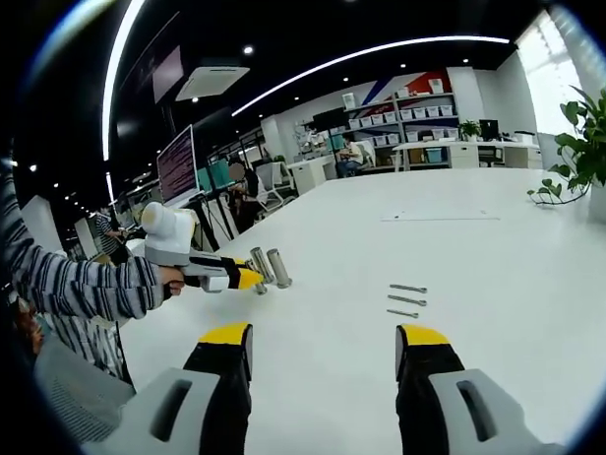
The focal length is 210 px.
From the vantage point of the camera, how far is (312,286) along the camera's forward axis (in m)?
0.32

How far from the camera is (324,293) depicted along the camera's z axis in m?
0.29

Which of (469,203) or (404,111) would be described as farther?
(404,111)

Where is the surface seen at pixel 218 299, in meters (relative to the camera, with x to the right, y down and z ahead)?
(-0.156, 0.131, 0.346)

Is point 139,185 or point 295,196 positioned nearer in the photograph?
point 295,196

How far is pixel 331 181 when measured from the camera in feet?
3.73

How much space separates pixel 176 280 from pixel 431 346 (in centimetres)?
28.4

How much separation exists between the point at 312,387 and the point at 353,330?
0.08 meters

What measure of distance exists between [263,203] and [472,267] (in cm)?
252.2

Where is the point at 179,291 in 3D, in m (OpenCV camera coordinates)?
(-0.177, 0.088, 0.249)

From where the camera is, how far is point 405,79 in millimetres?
3892

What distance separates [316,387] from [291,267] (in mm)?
249

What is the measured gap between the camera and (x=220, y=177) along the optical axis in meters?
1.78

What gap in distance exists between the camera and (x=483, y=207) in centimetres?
36.7

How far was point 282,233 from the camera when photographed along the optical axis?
573 mm

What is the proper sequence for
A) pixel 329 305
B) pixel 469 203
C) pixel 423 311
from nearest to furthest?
1. pixel 423 311
2. pixel 329 305
3. pixel 469 203

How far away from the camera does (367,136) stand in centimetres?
485.9

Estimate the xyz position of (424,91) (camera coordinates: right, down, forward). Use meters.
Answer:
(2.940, -3.431, 3.689)

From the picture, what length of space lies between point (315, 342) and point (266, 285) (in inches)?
6.51

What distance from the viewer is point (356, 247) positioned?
389 mm

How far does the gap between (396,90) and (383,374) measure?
5969mm

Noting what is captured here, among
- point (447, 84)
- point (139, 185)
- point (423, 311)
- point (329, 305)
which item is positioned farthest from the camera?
point (139, 185)
